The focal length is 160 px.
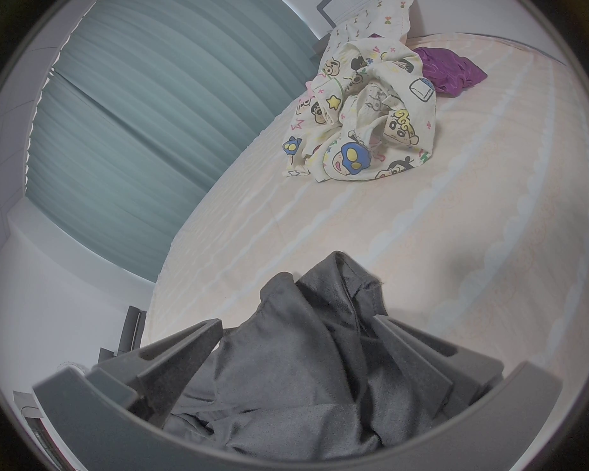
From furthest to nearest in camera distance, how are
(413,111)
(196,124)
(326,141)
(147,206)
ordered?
(147,206)
(196,124)
(326,141)
(413,111)

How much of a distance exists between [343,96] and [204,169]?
1432 millimetres

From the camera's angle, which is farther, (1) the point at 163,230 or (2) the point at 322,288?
(1) the point at 163,230

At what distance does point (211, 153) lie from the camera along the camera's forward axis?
1207mm

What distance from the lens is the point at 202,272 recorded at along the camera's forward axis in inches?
14.56

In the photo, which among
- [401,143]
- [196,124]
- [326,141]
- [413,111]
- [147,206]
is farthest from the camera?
[147,206]

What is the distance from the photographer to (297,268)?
18.1 centimetres

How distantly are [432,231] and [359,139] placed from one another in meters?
0.113

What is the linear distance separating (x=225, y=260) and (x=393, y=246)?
0.965ft

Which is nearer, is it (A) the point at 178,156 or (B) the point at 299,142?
(B) the point at 299,142

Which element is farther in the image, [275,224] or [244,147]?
[244,147]

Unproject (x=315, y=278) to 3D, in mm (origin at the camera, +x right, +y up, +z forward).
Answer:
(18, -37, 138)

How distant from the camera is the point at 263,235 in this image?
261mm

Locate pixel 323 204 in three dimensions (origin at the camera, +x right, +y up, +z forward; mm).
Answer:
(37, 40, 207)

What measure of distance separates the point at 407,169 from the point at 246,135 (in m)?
1.396

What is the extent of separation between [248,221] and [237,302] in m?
0.165

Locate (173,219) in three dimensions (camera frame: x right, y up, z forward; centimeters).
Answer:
(-124.4, 16.9, 145.1)

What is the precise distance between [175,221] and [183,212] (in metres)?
0.156

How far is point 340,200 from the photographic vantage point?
0.191 meters

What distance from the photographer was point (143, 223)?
135.5 centimetres

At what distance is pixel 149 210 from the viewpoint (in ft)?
4.289

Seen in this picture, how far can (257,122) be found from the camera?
3.833 feet

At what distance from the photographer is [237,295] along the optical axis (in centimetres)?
22.9
